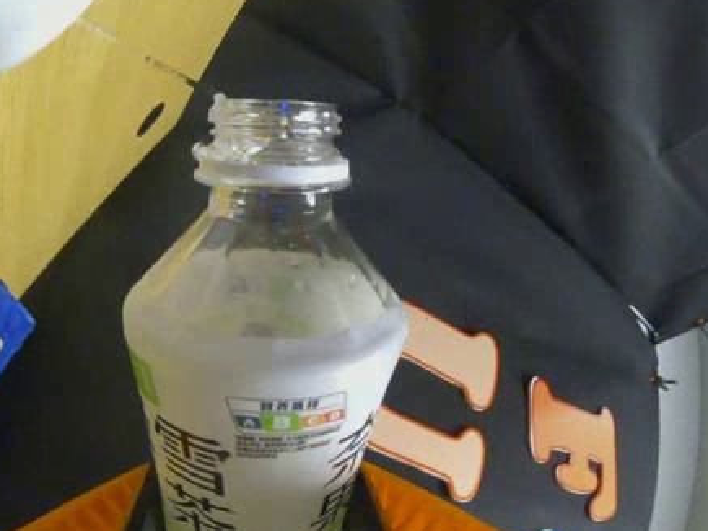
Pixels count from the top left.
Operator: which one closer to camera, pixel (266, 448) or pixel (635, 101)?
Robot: Pixel (266, 448).
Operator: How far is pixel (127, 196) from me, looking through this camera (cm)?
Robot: Approximately 65.8 centimetres.
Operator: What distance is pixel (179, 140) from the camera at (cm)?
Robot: Approximately 74.3 centimetres.
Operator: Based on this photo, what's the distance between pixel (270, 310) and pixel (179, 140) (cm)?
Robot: Approximately 73.6 centimetres.
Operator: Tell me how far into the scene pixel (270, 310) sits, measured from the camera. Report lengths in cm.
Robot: Approximately 8.7 centimetres.
